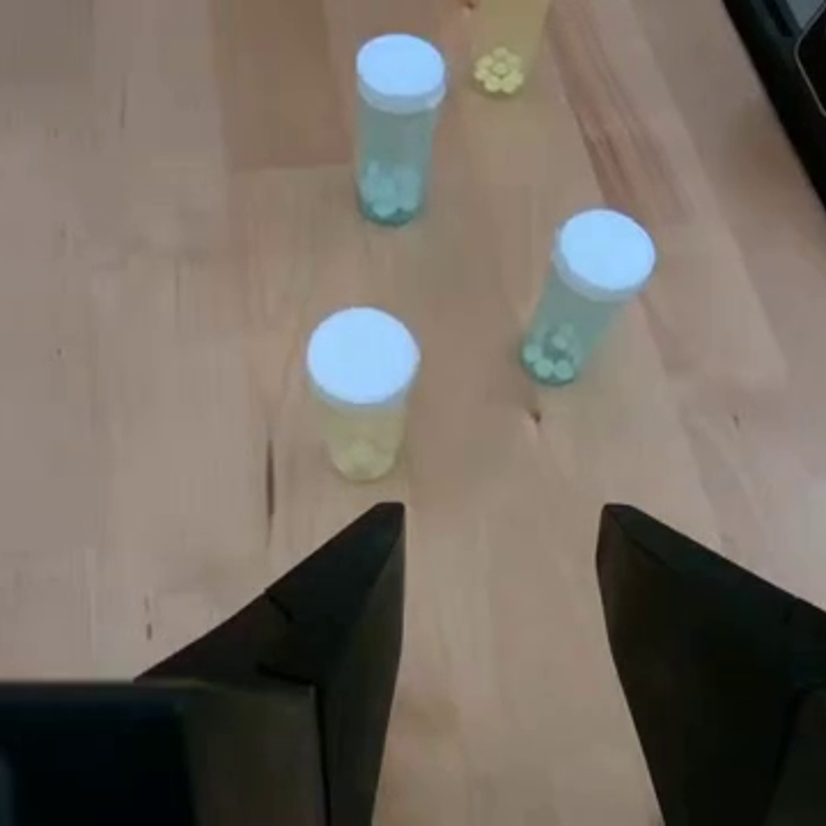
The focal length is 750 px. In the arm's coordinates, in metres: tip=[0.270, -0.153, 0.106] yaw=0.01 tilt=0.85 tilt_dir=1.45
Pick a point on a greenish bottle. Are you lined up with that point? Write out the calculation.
Greenish bottle: at (586, 294)
Going straight down, the gripper lands at: (413, 679)
Gap right in the picture: about 0.041 m
Gap up in the picture: about 0.095 m
Picture right, in the arm's axes = (cos(yaw), sin(yaw)) = (cos(0.01), sin(0.01)) = (1.000, 0.010)
Picture up, in the arm's axes = (-sin(yaw), cos(yaw)) = (-0.010, 1.000)
Move = gap right * picture right + gap up * picture up = 0.041 * (1.000, 0.010) + 0.095 * (-0.010, 1.000) = (0.040, 0.095) m
Target = tip + move = (0.270, -0.153) + (0.040, 0.095) = (0.310, -0.058) m
Distance to move = sqrt(0.040^2 + 0.095^2) = 0.103 m
Lined up (within 0.02 m)? 0.103 >= 0.02, so no
